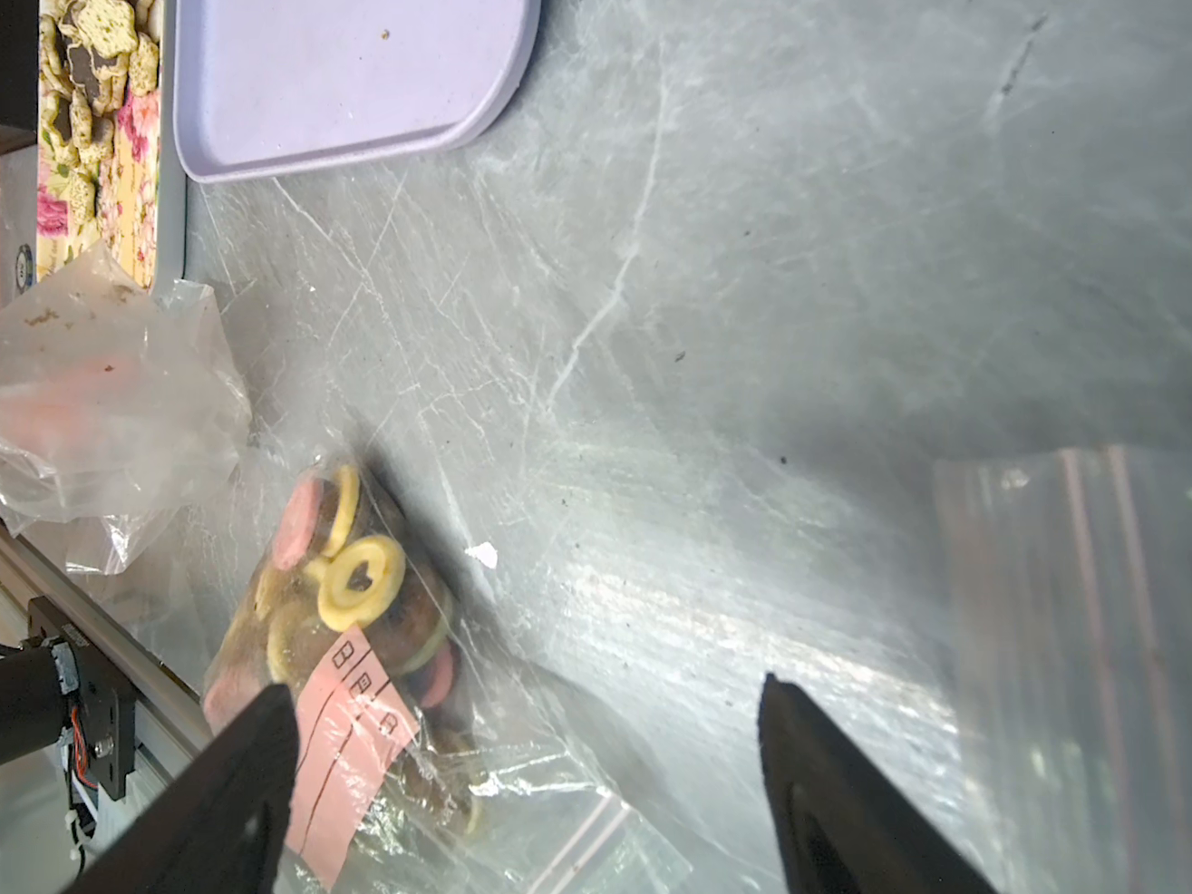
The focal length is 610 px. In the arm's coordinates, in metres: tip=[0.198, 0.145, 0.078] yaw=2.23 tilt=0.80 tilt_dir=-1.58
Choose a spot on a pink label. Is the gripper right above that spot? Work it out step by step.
Pink label: at (337, 743)
Where the gripper would land: (709, 593)
Error right in the image: about -0.098 m
Error up in the image: about -0.053 m
Image right, in the arm's axes = (cos(yaw), sin(yaw)) = (cos(2.23), sin(2.23)) = (-0.612, 0.790)
Image up, in the arm's axes = (-sin(yaw), cos(yaw)) = (-0.790, -0.612)
Move = error right * image right + error up * image up = -0.098 * (-0.612, 0.790) + (-0.053) * (-0.790, -0.612) = (0.102, -0.045) m
Target = tip + move = (0.198, 0.145) + (0.102, -0.045) = (0.300, 0.100) m
Distance to move = sqrt(0.102^2 + (-0.045)^2) = 0.111 m
Lined up (within 0.02 m)? 0.111 >= 0.02, so no
